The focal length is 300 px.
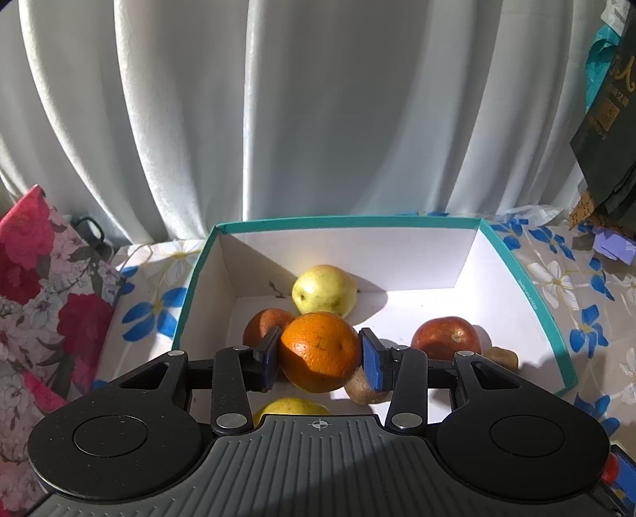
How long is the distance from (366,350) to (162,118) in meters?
0.333

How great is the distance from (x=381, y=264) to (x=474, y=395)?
0.863 ft

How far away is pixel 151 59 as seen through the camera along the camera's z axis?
230 mm

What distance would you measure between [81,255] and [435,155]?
0.519m

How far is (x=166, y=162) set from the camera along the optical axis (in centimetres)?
32.7

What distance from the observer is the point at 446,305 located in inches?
13.26

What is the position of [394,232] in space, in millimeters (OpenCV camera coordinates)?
(78, -31, 295)

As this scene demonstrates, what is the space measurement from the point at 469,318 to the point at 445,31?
1.215ft

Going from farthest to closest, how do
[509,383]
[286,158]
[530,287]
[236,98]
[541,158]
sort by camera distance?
1. [541,158]
2. [286,158]
3. [236,98]
4. [530,287]
5. [509,383]

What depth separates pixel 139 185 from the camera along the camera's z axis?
37.2 centimetres

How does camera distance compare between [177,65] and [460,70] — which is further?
[460,70]

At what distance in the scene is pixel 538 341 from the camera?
0.640 feet

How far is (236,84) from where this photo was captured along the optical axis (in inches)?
11.54

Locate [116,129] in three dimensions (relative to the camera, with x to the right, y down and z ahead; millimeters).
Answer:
(-280, -185, 311)

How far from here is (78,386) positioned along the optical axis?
227 millimetres

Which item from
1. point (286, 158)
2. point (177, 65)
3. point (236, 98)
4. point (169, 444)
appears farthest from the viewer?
point (286, 158)

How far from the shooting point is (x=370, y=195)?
45.3 cm

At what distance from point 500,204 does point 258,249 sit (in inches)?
18.04

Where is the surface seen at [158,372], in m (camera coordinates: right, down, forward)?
(-0.050, 0.034, 0.078)

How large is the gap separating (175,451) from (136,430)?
12mm

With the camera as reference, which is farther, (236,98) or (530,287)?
(236,98)

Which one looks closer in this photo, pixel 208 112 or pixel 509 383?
pixel 509 383

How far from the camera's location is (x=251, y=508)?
36mm
